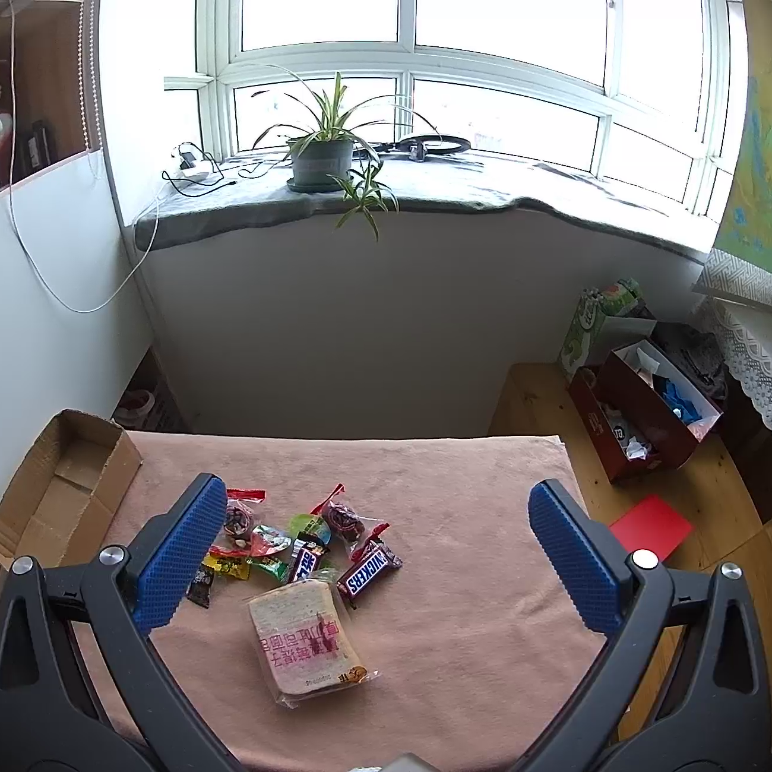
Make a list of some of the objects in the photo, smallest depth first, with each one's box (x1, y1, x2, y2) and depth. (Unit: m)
packaged sliced bread: [248, 579, 376, 707]; 0.247 m
black candy packet: [186, 564, 215, 609]; 0.304 m
yellow candy packet: [203, 553, 250, 580]; 0.332 m
green candy wrapper: [248, 556, 287, 583]; 0.333 m
Snickers candy bar: [337, 540, 401, 608]; 0.337 m
Snickers candy bar: [284, 531, 327, 584]; 0.338 m
red snack packet: [210, 489, 266, 557]; 0.343 m
red snack packet: [311, 483, 390, 562]; 0.363 m
red envelope: [610, 495, 692, 561]; 0.553 m
red cardboard box: [597, 340, 722, 469]; 0.567 m
potted spider plant: [252, 65, 438, 241]; 0.634 m
red cardboard box: [569, 368, 662, 482]; 0.654 m

